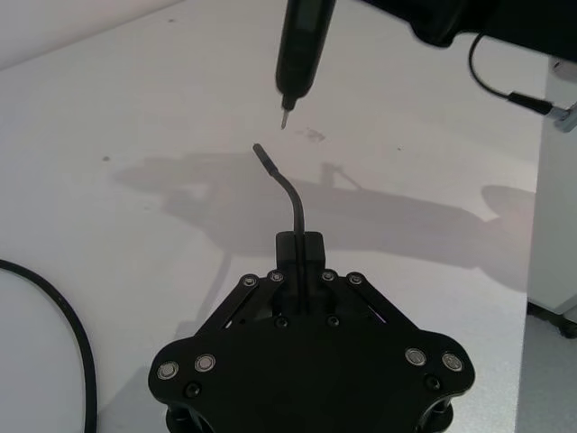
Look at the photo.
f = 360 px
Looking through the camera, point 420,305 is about 10.0 inches away.
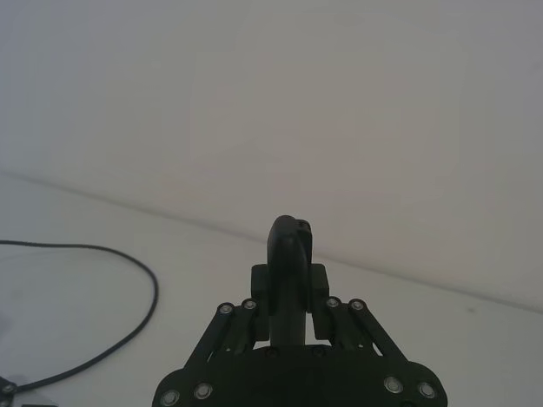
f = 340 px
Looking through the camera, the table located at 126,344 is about 12.7 inches away.
